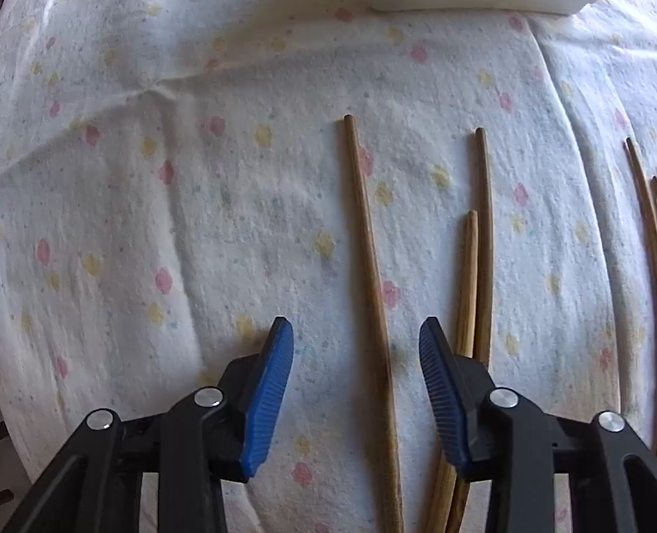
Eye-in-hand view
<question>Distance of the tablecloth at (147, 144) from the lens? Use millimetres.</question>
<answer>130mm</answer>
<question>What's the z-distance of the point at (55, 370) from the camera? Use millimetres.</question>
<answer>127mm</answer>
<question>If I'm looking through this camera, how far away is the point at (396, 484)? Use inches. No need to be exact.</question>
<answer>5in</answer>
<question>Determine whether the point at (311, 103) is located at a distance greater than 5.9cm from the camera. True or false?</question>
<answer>true</answer>
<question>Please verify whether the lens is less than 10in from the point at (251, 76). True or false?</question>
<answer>true</answer>
